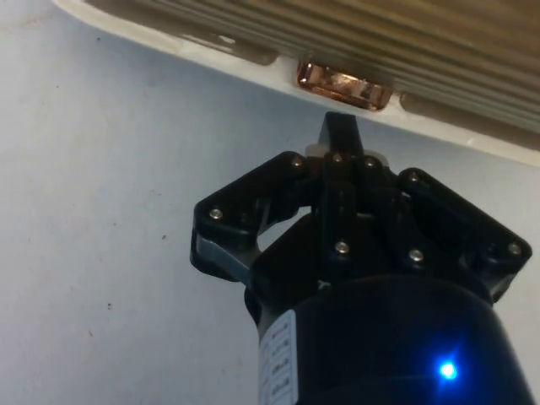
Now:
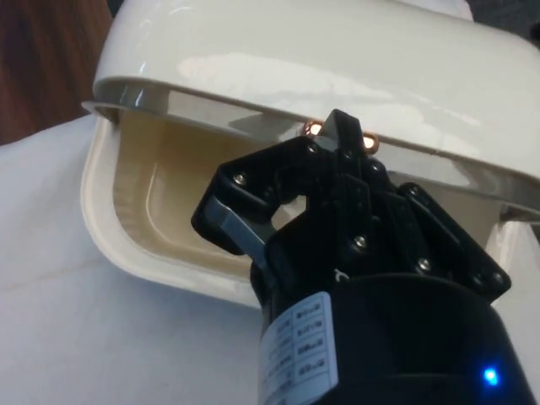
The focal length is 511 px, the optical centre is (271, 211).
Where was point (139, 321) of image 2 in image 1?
[115, 115]
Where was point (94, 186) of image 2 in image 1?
out of view
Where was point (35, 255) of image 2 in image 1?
out of view
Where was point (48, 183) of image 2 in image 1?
out of view
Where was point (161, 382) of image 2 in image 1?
[150, 196]
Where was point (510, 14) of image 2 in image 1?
out of view
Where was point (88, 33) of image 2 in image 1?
out of view
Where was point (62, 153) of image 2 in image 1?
out of view
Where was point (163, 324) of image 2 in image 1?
[149, 121]
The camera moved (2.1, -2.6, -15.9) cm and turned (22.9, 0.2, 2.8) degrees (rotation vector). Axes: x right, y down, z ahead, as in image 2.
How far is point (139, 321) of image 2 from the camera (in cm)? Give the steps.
Match in image 1: (115, 115)
Lens distortion: small
With the camera's turn undone = (115, 115) rotated by (-22.9, -0.2, -2.8) degrees = (112, 330)
Parallax in x = 112 - 139 = -27 px
Pixels from centre = 112 - 271 = -159 px
Depth = (focal length * move right - pixels from centre * move ahead) / parallax = (511 * 2.1 - (-159) * (-15.9)) / (-27) = (1073.1 - 2528.1) / (-27) = -1455 / (-27) = 53.9 cm
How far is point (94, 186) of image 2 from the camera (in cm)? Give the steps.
Match in image 1: out of view, so can't triangulate
Depth: about 40.0 cm
